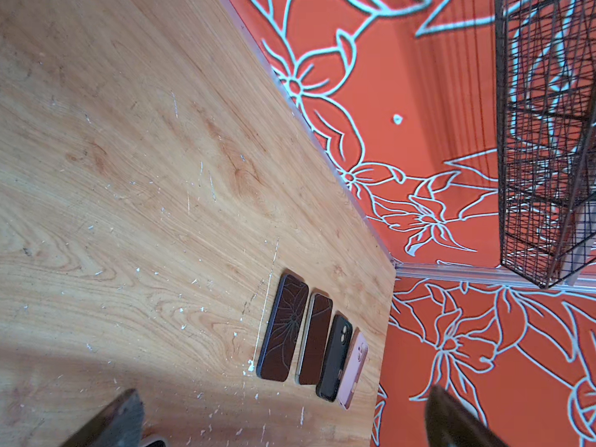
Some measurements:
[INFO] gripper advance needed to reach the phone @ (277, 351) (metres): 0.247
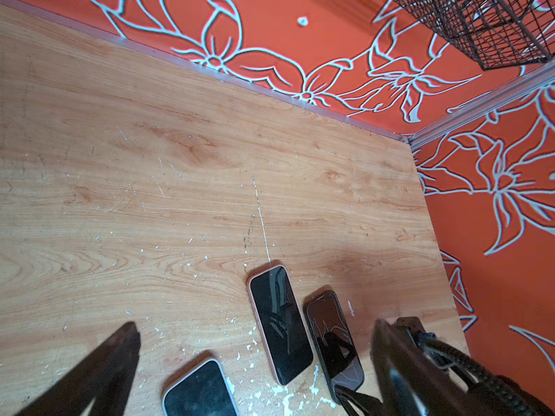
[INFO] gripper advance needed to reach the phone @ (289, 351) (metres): 0.157
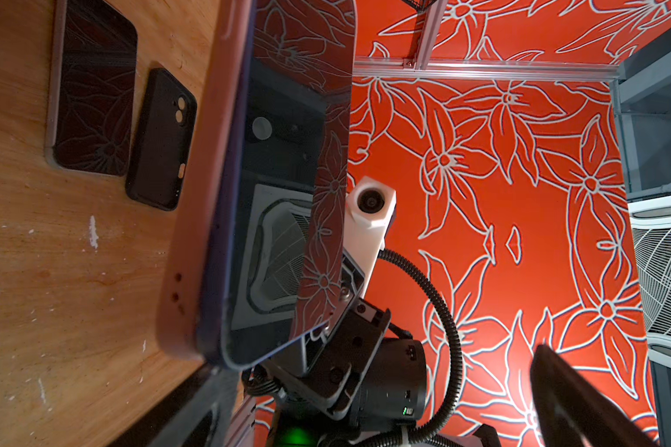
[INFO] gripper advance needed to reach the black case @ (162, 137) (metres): 0.280
